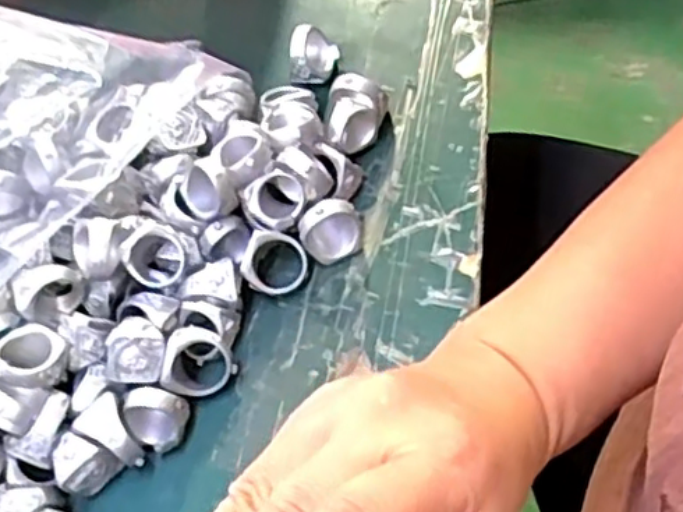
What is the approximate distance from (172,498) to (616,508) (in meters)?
0.186

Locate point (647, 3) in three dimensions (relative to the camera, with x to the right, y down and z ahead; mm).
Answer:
(488, -402, 1329)

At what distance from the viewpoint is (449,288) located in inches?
13.85

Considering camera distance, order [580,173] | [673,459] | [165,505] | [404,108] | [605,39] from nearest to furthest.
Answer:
[673,459] < [165,505] < [404,108] < [580,173] < [605,39]

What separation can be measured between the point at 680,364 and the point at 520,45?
110.0 centimetres

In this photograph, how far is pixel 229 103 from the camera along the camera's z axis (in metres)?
0.397

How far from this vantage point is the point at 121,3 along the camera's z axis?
1.579ft

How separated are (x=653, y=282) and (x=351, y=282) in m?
0.126

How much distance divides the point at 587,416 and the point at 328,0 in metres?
0.266

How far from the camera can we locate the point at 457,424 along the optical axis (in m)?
0.222

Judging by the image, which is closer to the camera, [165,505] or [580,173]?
[165,505]

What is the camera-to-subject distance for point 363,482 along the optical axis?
0.671 ft

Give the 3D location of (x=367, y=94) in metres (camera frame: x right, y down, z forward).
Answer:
(0.012, -0.073, 0.381)

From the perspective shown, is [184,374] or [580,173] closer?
[184,374]

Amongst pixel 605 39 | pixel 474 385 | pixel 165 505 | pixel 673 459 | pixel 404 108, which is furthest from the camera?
pixel 605 39

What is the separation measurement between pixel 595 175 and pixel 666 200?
26.6cm

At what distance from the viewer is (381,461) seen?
8.43 inches

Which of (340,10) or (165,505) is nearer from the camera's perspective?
(165,505)

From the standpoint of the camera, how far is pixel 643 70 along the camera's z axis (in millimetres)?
1301

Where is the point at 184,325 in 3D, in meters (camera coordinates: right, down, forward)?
(-0.064, 0.029, 0.348)

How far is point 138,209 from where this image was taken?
0.372 metres

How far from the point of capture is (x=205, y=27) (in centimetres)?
45.0

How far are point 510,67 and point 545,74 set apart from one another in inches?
2.23
